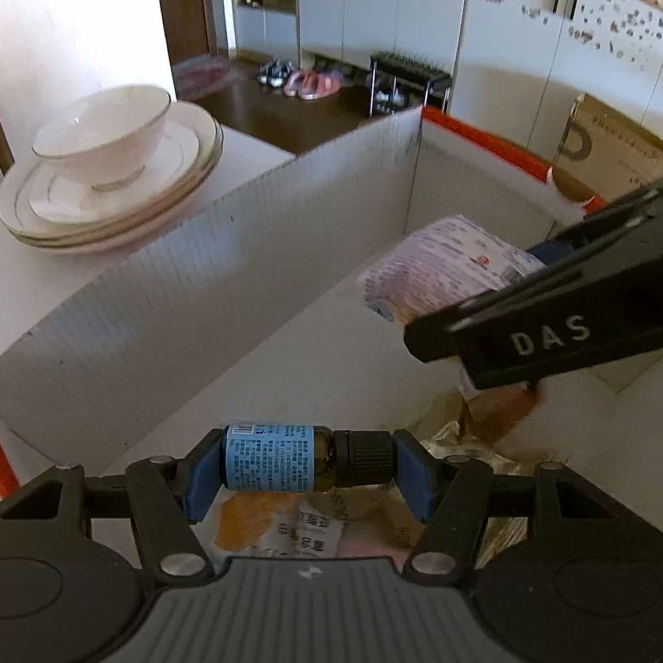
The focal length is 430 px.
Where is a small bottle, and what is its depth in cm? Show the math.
Pixel: (261, 456)
Opposite edges: (306, 490), (308, 425)
Apparent size = √((308 − 306)² + (490 − 425)²) = 65 px
True size ≈ 2.2 cm
Depth = focal length × true size / apparent size = 430 × 2.2 / 65 = 14.6 cm
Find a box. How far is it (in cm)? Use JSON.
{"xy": [610, 152], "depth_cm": 110.1}
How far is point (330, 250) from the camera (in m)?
0.250
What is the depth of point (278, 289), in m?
0.234
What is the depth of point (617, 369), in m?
0.220
